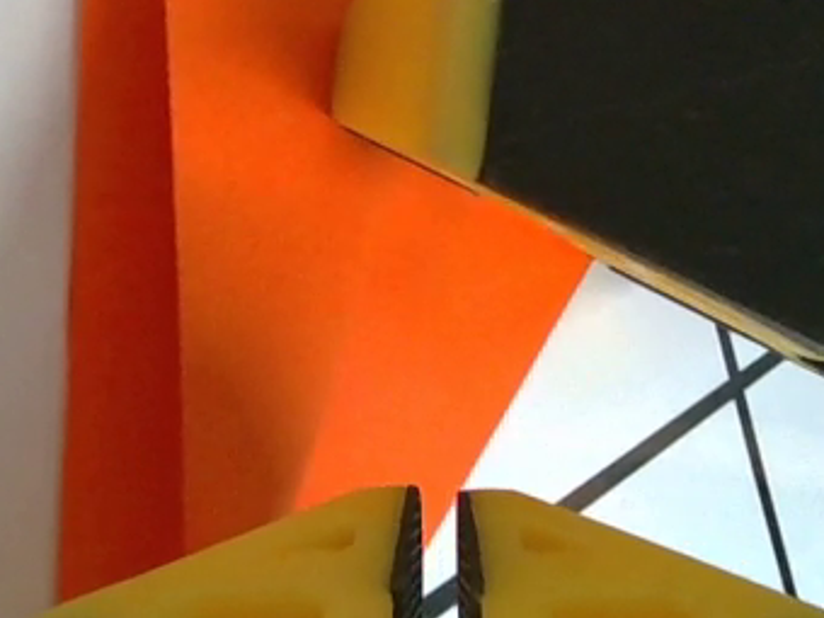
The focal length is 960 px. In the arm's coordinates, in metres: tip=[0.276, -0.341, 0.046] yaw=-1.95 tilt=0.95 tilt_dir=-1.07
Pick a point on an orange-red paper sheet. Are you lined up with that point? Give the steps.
Orange-red paper sheet: at (338, 323)
Going straight down, the gripper lands at: (253, 500)
Offset right in the picture ≈ 0.011 m
Offset up in the picture ≈ 0.023 m
Picture right, in the arm's axes = (cos(yaw), sin(yaw)) = (cos(-1.95), sin(-1.95)) = (-0.370, -0.929)
Picture up, in the arm's axes = (-sin(yaw), cos(yaw)) = (0.929, -0.370)
Move = offset right × picture right + offset up × picture up = 0.011 × (-0.370, -0.929) + 0.023 × (0.929, -0.370) = (0.017, -0.019) m
Target = tip + move = (0.276, -0.341) + (0.017, -0.019) = (0.293, -0.360) m
Distance to move = √(0.017² + (-0.019)²) = 0.025 m
Lined up (within 0.02 m)? 0.025 ≥ 0.02, so no
